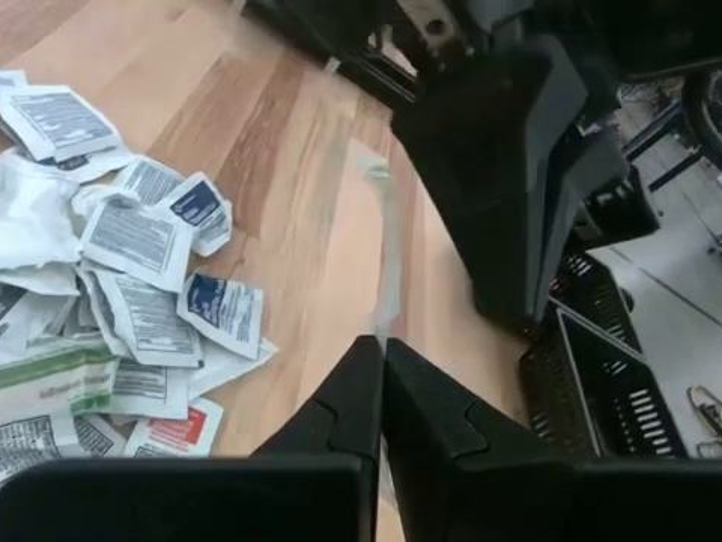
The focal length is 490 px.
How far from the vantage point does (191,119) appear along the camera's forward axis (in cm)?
33.1

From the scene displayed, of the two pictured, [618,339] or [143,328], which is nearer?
[143,328]

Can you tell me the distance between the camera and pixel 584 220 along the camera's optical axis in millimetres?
224

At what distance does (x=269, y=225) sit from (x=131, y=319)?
134 millimetres

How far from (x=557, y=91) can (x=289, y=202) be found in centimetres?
22.1

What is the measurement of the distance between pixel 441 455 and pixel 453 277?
35.6 centimetres

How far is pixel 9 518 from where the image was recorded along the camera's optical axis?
1.38 inches

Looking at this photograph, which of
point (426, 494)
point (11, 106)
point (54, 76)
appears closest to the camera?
point (426, 494)

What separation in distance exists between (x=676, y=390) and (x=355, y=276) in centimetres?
297.2

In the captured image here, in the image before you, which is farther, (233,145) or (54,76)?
(233,145)

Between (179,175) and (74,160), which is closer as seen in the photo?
(74,160)

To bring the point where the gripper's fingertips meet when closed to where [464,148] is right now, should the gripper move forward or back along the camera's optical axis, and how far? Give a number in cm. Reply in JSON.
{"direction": "forward", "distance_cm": 4.6}

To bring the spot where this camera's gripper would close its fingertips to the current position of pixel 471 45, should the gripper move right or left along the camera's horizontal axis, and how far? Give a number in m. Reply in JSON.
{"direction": "right", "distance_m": 0.029}

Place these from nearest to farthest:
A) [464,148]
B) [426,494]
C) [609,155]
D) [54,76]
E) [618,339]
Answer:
[426,494] < [464,148] < [609,155] < [54,76] < [618,339]

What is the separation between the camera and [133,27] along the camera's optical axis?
0.35 meters

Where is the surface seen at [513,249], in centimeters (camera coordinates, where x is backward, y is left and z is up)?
(-14.3, -4.4, 0.6)

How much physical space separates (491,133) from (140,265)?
0.16 metres

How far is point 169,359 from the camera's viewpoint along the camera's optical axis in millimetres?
208

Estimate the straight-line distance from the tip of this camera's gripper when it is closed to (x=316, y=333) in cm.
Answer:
18.0

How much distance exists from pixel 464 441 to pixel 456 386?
18 mm

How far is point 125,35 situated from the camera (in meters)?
0.34

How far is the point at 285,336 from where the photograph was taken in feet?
0.89

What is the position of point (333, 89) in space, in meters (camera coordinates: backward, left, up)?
(-0.486, 0.028, 0.180)

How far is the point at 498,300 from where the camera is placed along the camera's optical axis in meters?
0.14

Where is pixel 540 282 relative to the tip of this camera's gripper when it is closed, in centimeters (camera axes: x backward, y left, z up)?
(-3.7, -4.8, 1.5)

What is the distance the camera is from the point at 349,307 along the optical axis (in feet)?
1.04

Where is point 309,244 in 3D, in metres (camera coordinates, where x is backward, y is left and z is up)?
(-0.329, 0.035, 0.018)
